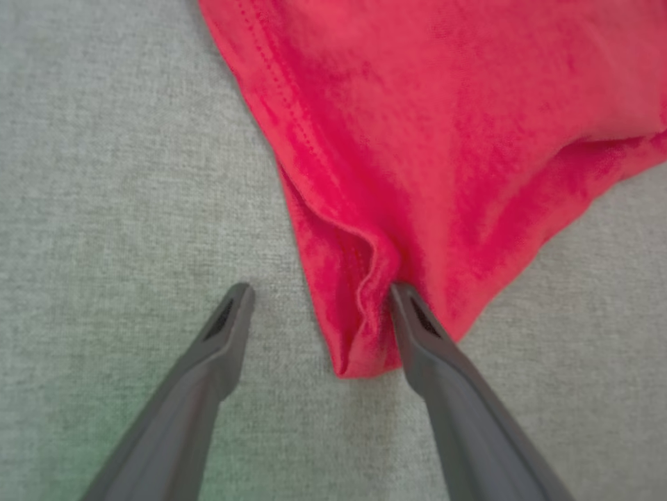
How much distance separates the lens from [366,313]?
0.316 ft

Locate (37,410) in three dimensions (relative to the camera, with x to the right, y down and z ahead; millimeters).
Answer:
(-69, 38, 74)

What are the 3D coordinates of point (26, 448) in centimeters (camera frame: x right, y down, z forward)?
(-7.0, 4.6, 7.2)

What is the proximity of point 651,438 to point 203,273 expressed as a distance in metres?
0.16

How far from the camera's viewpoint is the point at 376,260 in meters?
0.10

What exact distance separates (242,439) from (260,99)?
96mm

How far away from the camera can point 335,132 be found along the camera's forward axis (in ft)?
0.34

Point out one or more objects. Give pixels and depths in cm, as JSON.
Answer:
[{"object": "red cloth", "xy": [424, 139], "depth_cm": 9.8}]

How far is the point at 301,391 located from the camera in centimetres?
9.3

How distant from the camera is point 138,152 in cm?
9.2

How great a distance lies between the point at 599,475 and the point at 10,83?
0.22m

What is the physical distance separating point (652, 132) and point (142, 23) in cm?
18.9

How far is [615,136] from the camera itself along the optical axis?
0.12 metres

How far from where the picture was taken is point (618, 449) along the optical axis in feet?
0.39

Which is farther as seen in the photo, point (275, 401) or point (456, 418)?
point (275, 401)

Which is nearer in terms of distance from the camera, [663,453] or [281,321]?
[281,321]

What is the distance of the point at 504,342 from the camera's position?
0.12 metres
